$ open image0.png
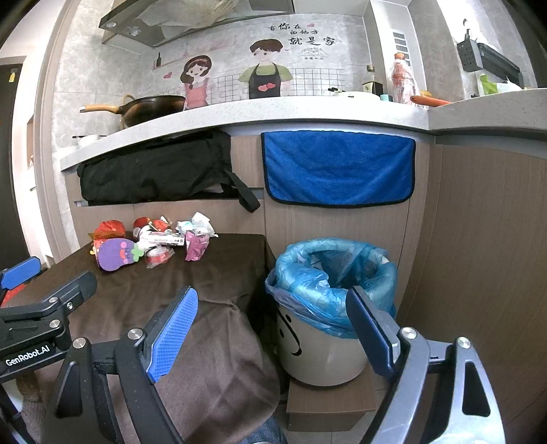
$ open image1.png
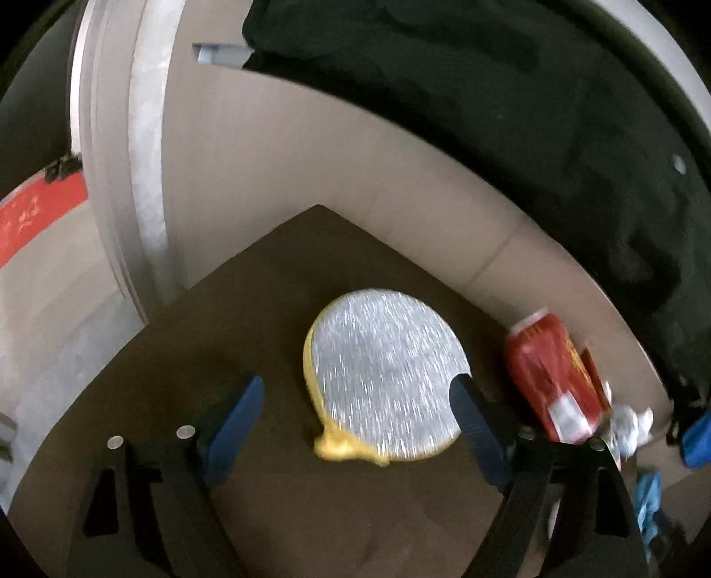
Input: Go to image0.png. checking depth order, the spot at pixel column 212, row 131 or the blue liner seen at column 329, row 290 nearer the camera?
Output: blue liner seen at column 329, row 290
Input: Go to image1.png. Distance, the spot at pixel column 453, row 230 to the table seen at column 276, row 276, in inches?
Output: 5.7
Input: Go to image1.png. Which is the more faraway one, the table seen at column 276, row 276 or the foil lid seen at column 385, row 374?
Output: table
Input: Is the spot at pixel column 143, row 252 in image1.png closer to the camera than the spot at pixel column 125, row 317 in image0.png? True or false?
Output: False.
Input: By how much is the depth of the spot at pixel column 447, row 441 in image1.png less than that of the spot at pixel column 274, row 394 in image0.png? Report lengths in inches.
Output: 4.5
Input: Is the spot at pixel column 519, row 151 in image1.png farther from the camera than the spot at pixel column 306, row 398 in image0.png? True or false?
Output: False.
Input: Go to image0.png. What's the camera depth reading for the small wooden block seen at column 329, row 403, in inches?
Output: 13.6
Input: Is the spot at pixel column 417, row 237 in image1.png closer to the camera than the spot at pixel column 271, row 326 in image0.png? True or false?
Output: True.
